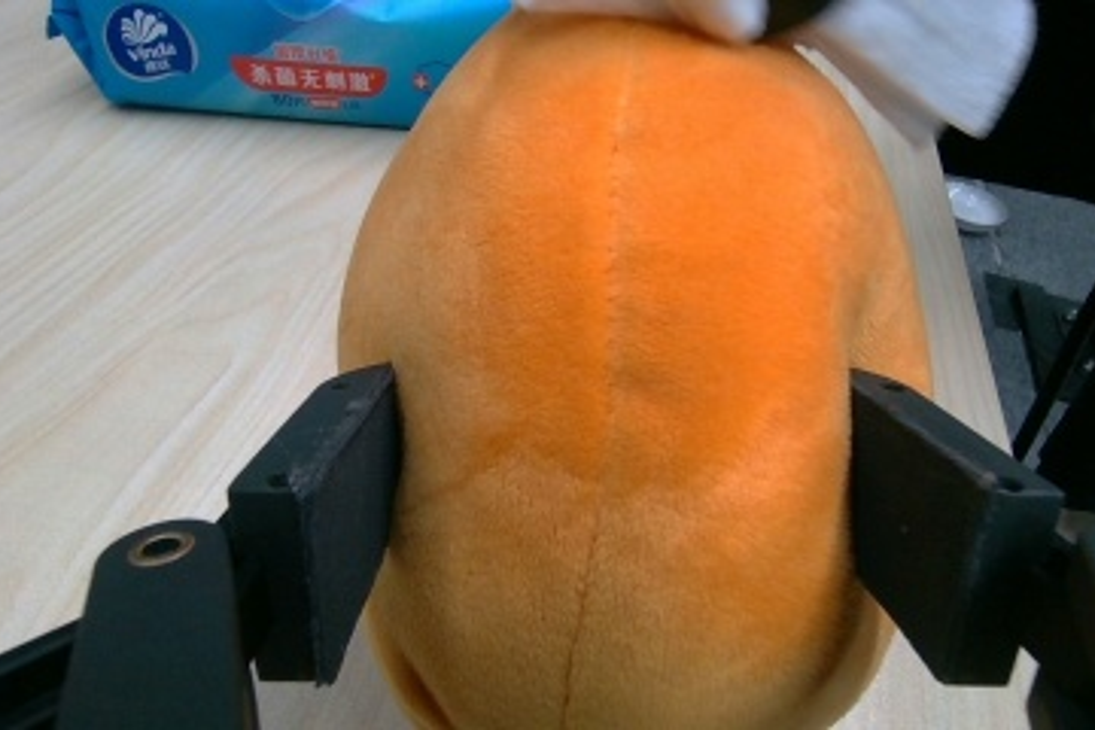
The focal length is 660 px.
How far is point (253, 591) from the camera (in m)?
0.064
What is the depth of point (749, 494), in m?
0.074
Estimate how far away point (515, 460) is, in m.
0.076
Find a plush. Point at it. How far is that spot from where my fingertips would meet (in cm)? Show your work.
Where the fingertips would meet: at (603, 409), depth ≈ 11.4 cm
Plush: at (631, 281), depth ≈ 7.4 cm
Forward = object depth − fingertip depth = 7.4 − 11.4 = -4.0 cm
Right of the fingertips ≈ 0.0 cm
Down from the fingertips ≈ -1.7 cm
Straight-line distance = √(forward² + right² + down²) = √((-4.0)² + 0.0² + (-1.7)²) = 4.3 cm
